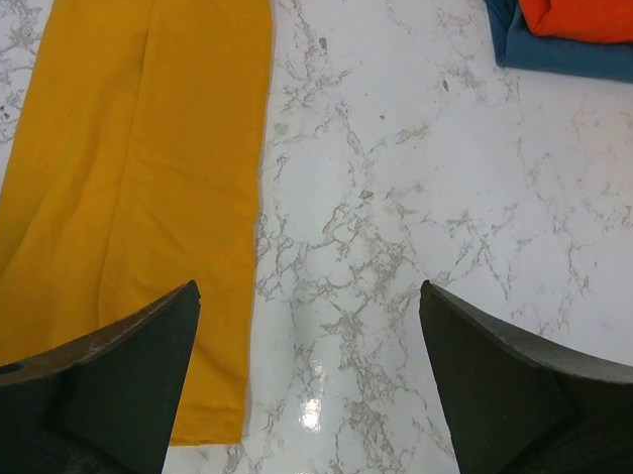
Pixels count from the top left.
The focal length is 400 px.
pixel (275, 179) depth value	13.3 in.
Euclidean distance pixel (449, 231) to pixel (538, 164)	4.9 in.
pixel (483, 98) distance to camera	15.7 in.
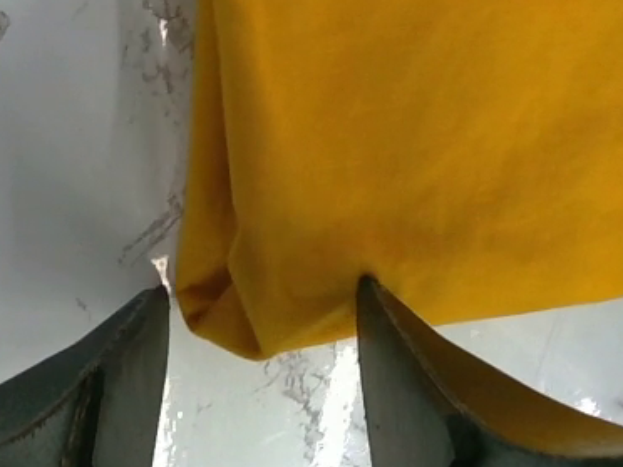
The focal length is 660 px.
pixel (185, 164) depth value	5.5 in.
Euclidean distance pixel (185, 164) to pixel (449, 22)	2.5 in.
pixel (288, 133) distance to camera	5.3 in.
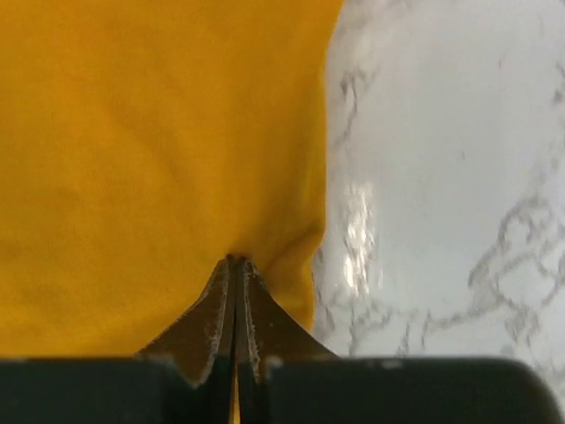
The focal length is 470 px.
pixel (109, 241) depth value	5.6 in.
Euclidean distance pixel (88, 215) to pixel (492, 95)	5.1 in.
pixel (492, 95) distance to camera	5.8 in.
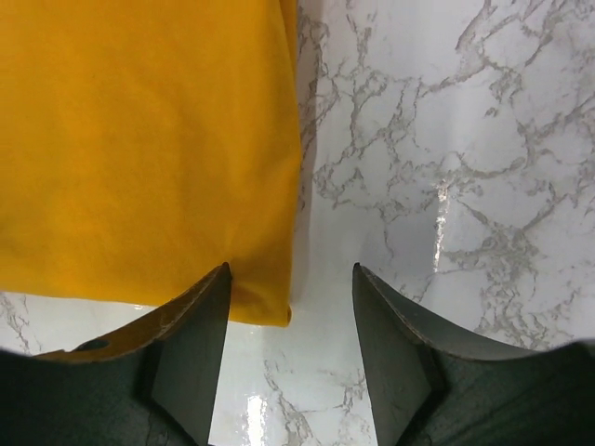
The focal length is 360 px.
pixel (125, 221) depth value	6.0 in.
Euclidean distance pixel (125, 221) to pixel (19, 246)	2.1 in.
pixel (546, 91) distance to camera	5.0 in.
